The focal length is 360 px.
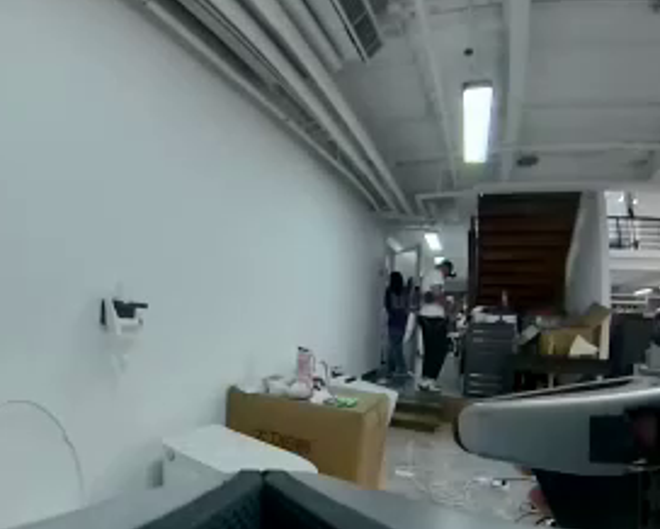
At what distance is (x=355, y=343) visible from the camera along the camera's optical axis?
4.256 meters

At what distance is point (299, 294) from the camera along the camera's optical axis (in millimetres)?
2918

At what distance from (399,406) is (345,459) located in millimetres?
2215

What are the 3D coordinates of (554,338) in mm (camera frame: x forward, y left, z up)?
(3726, -2444, -755)

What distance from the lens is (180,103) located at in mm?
1734

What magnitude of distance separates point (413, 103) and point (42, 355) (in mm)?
3242

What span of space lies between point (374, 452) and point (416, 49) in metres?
2.689

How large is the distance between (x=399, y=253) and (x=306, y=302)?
231.1 cm

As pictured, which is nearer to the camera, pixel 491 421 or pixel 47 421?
pixel 491 421

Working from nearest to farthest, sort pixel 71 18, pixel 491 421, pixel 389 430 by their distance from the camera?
pixel 491 421, pixel 71 18, pixel 389 430

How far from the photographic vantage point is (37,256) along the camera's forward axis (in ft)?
3.371

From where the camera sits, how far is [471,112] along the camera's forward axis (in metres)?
2.514

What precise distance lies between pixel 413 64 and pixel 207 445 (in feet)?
9.343

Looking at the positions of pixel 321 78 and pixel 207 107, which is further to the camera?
pixel 321 78

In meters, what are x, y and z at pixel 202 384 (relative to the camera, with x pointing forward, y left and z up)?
(1.826, 0.678, -0.653)

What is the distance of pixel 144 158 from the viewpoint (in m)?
1.507

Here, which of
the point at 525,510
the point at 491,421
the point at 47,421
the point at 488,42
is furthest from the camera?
the point at 488,42

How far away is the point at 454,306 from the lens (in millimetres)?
4714

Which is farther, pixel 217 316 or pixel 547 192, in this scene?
pixel 547 192

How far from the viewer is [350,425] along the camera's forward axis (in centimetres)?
173.6

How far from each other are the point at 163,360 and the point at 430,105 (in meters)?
2.931

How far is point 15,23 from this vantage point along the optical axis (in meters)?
0.897

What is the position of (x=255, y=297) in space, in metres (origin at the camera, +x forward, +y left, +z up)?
(2.339, 0.479, -0.213)
